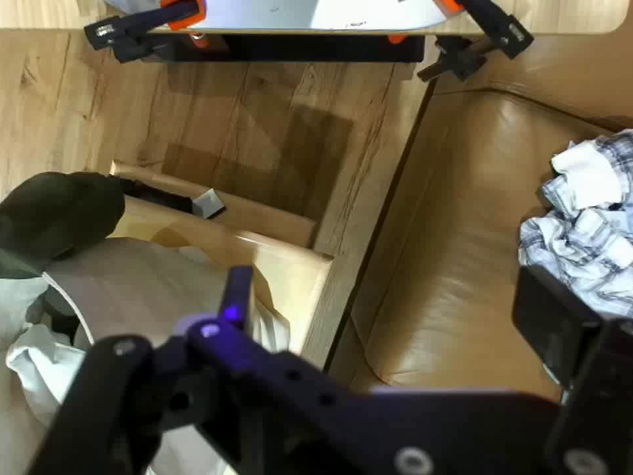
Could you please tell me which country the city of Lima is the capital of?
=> Peru
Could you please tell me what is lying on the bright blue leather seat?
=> The leather seat is actually brown, and a crumpled fabric item is lying on it.
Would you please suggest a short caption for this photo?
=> Robot gripper above a laundry scene
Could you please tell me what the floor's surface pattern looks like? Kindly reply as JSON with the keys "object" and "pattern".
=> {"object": "floor", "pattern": "wood grain"}
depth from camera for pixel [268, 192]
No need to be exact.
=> About 130 cm.
